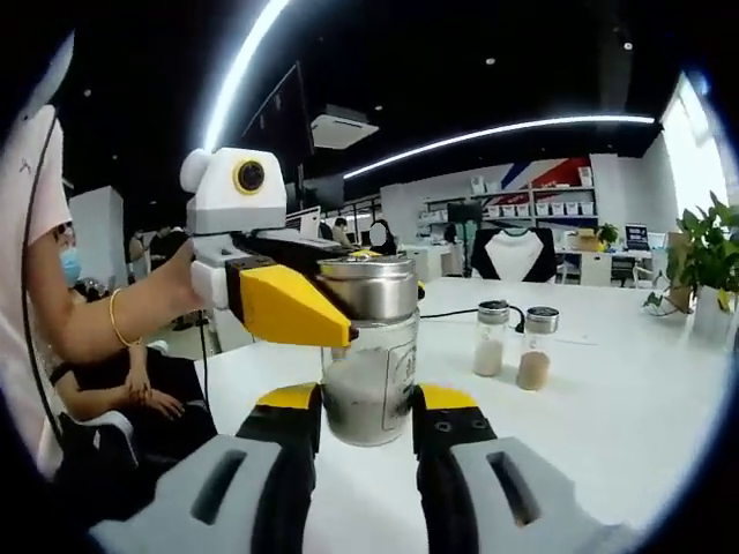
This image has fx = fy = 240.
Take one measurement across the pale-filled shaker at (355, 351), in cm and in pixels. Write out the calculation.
True span: about 3.6 cm
Opposite edges: (322, 353), (414, 350)
Apparent span = sqrt((414 - 322)^2 + (353 - 350)^2) = 92 px
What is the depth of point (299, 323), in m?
0.086
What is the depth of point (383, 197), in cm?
614.9
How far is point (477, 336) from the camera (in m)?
0.366
